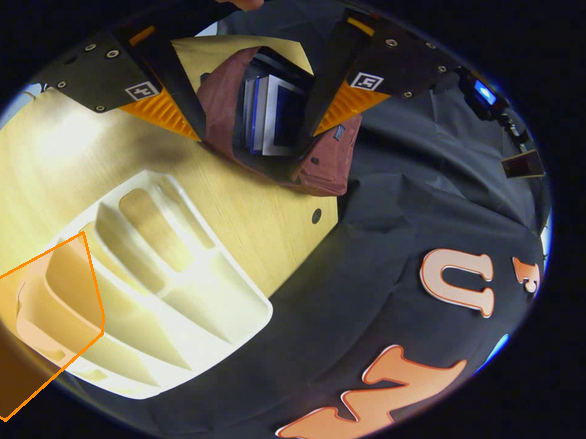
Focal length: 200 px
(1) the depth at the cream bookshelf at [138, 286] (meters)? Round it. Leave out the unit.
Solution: 0.24
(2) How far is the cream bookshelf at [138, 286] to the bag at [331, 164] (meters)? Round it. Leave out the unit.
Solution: 0.47
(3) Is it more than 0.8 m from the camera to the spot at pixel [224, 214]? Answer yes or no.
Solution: No.
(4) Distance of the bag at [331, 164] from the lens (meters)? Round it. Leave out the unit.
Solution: 0.42
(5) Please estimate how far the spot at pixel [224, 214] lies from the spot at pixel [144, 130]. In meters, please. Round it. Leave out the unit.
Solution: 0.23
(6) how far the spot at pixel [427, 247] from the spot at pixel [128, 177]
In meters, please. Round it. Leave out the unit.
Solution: 0.81
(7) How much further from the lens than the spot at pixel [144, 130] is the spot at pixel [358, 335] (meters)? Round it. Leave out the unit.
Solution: 0.18
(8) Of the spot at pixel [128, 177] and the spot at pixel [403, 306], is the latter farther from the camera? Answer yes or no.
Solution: Yes.
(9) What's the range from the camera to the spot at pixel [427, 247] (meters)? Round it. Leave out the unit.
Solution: 0.56
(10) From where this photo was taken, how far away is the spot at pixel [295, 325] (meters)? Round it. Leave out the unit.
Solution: 0.45
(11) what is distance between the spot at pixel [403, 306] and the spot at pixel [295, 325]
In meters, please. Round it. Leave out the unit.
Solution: 0.29
